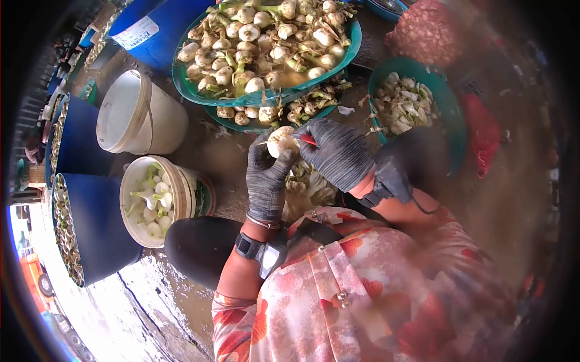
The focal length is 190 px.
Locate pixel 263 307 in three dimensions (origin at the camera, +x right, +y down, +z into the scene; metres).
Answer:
(-0.039, 0.171, 0.214)

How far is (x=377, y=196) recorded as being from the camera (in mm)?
257

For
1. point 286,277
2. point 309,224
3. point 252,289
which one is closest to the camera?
point 286,277

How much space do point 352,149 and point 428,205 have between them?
0.172 metres

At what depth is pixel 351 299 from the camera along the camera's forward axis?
16.7 centimetres

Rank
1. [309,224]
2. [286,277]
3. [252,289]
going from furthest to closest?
1. [309,224]
2. [252,289]
3. [286,277]

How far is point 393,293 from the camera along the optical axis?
5.96 inches

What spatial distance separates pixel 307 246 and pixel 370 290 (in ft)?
0.515

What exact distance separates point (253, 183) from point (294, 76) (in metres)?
0.283

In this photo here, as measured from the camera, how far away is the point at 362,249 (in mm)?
223

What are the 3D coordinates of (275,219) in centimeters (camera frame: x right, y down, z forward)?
(-2.7, 5.8, 30.2)

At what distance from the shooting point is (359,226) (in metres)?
0.315

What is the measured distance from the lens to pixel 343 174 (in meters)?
0.251

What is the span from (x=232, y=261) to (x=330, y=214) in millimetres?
217

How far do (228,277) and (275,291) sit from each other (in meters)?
0.108

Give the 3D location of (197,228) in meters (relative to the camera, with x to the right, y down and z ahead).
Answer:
(-0.199, 0.094, 0.352)

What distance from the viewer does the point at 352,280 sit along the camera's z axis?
0.186 m

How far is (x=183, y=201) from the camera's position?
45.6cm

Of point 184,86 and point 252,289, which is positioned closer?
point 252,289

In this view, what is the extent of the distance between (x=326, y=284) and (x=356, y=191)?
0.460 ft

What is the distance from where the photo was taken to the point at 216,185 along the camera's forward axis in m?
0.845

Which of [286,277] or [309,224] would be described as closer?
[286,277]
